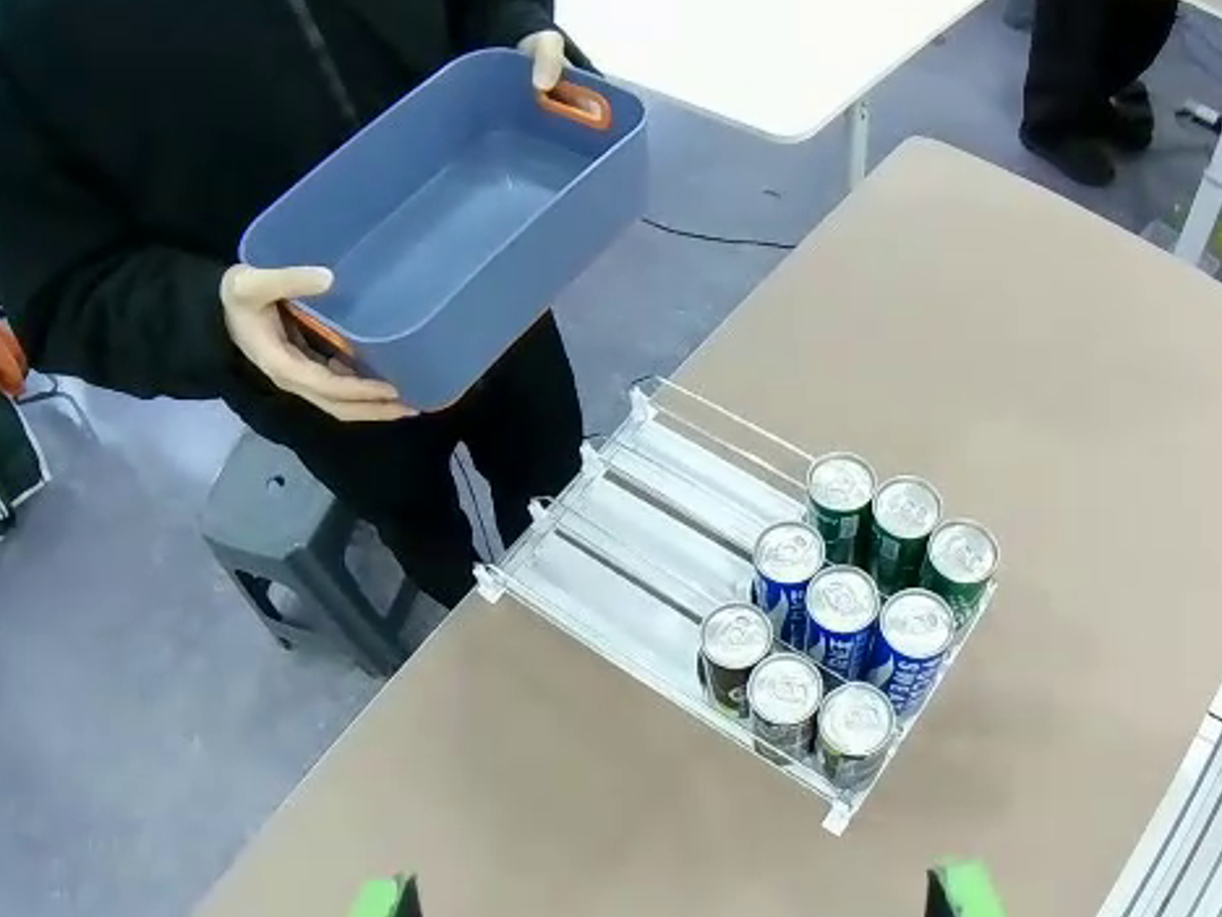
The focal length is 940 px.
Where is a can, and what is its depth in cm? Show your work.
Position in the image: (844, 649)
Edge pixels: (808, 624), (876, 624)
Size in pixels = 876 - 808 = 68 px
Actual size: about 4.7 cm
Depth = focal length * actual size / size in pixels = 940 * 4.7 / 68 = 65.0 cm
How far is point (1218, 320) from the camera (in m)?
0.892
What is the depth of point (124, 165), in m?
0.577
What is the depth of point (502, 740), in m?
0.772
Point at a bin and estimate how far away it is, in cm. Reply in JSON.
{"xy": [453, 218], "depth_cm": 69.1}
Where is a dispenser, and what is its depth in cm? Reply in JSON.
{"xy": [617, 515], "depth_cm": 84.8}
